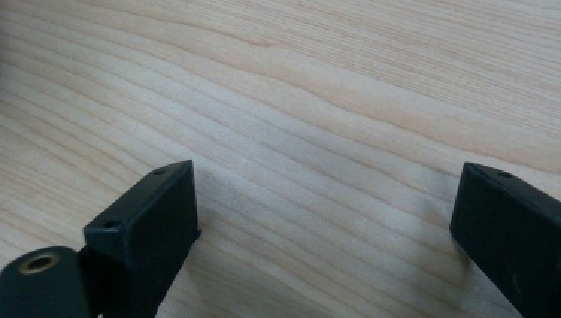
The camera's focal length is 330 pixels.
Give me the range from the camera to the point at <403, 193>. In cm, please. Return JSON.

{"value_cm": 10.5}

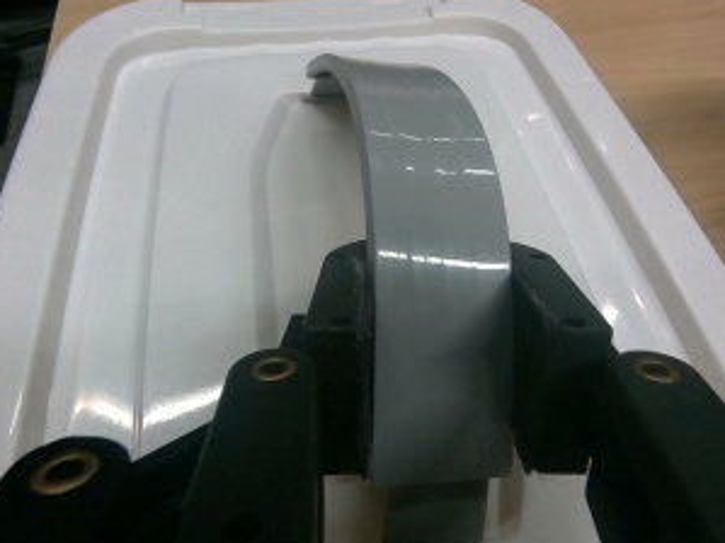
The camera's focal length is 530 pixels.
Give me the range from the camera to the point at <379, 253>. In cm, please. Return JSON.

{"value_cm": 9.0}

